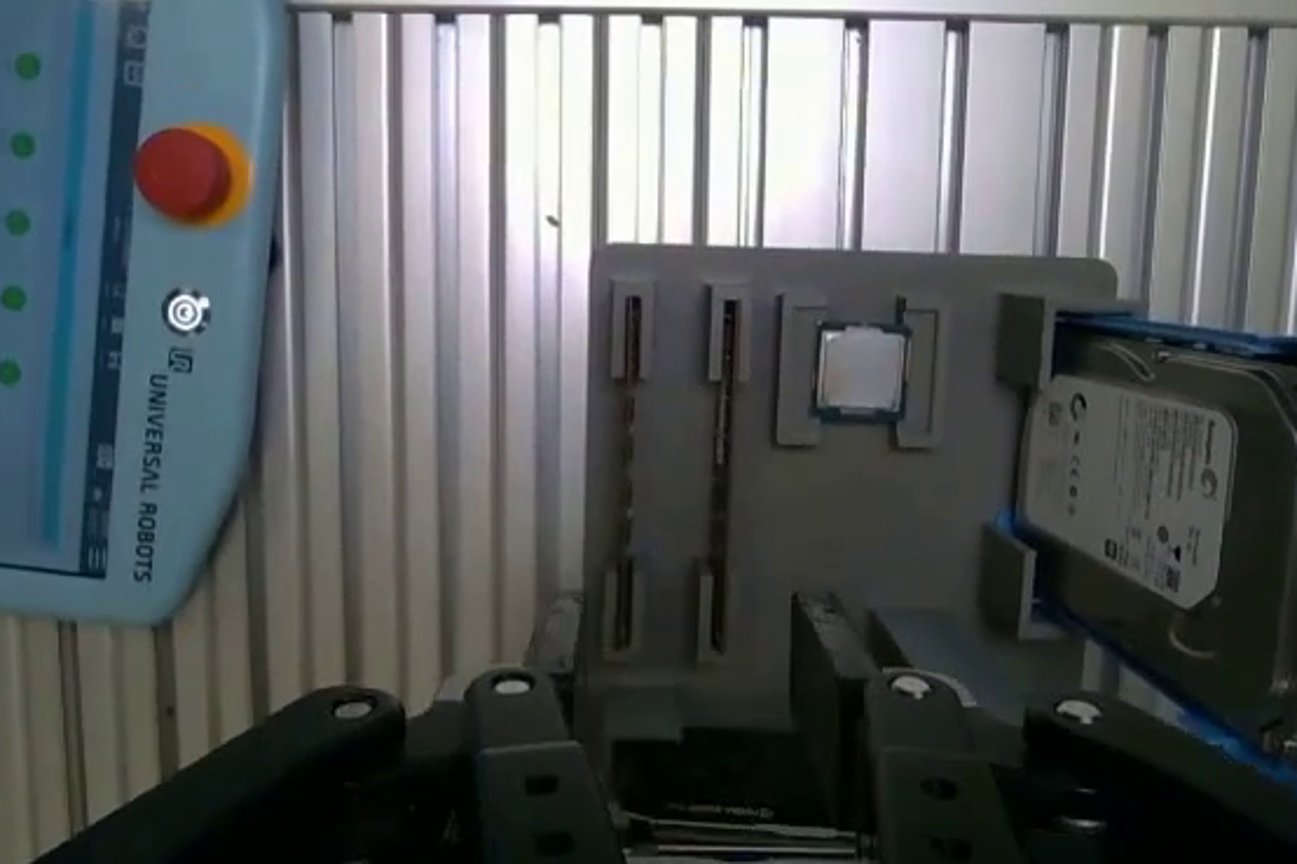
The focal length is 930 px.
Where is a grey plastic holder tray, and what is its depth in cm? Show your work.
Position in the image: (867, 513)
Opposite edges: (588, 465), (1012, 477)
Apparent size = sqrt((1012 - 588)^2 + (477 - 465)^2) = 424 px
True size: about 16.9 cm
Depth = focal length * true size / apparent size = 930 * 16.9 / 424 = 37.1 cm
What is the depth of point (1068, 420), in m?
0.328
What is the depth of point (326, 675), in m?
0.376
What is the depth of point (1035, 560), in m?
0.335
